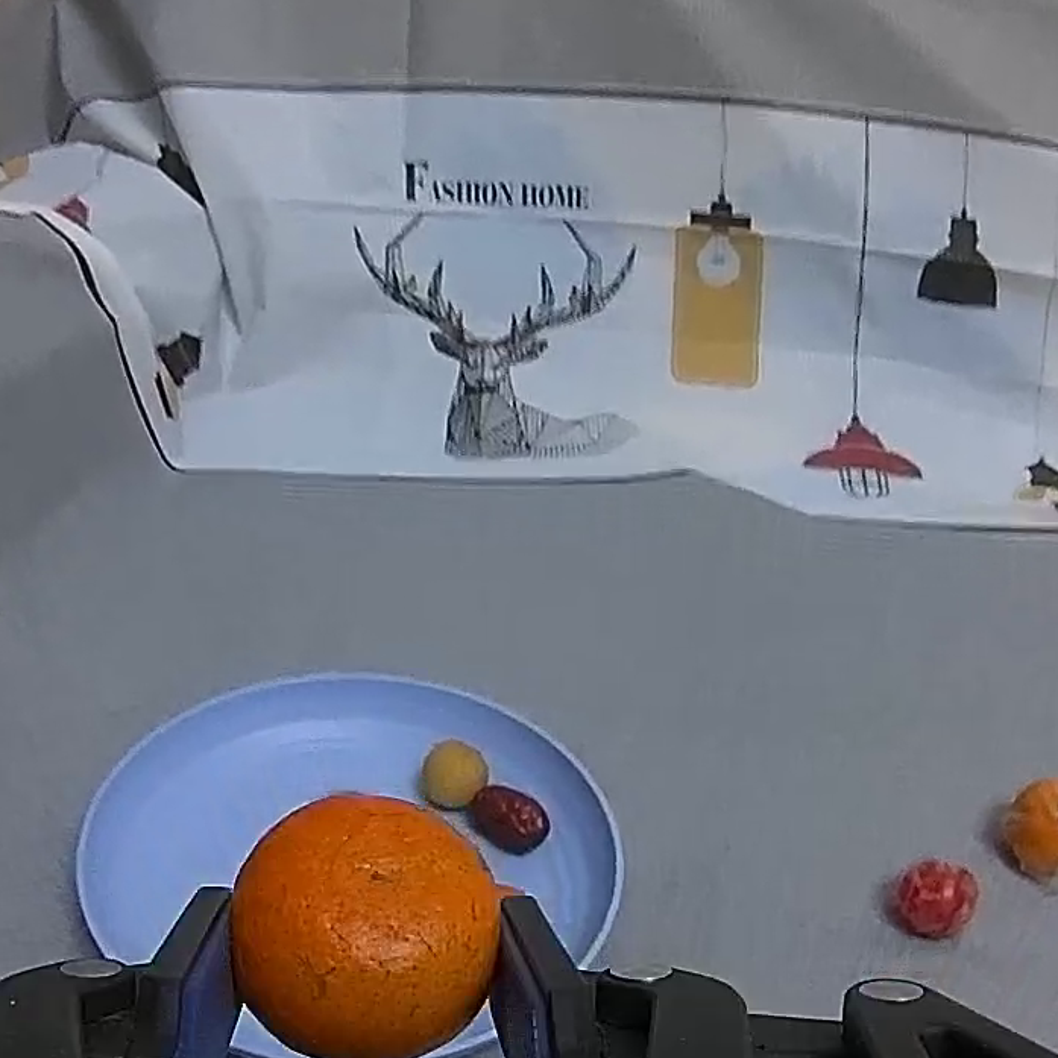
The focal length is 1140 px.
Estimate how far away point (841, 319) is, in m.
0.69
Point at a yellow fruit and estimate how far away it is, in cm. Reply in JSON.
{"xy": [451, 776], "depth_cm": 44.7}
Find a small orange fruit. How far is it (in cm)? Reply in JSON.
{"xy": [366, 913], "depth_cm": 12.4}
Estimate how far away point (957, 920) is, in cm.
37.7
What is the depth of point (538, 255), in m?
0.73
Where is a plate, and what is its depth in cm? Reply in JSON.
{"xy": [198, 790], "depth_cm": 45.0}
